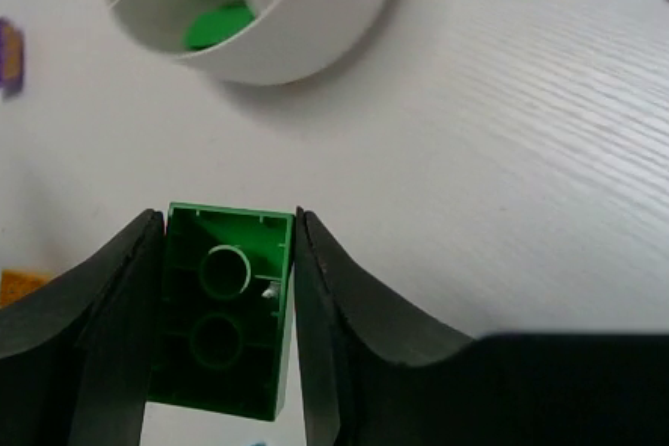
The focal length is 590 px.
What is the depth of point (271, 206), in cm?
35.6
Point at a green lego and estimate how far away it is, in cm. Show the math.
Location: (222, 322)
Opposite edges: (214, 409), (236, 209)
Size in the image = sqrt((236 - 214)**2 + (409 - 209)**2) = 201 px
Actual size ~ 4.7 cm
Depth = focal length * actual size / size in the image = 590 * 4.7 / 201 = 13.8 cm
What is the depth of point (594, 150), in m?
0.260
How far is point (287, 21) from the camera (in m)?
0.267
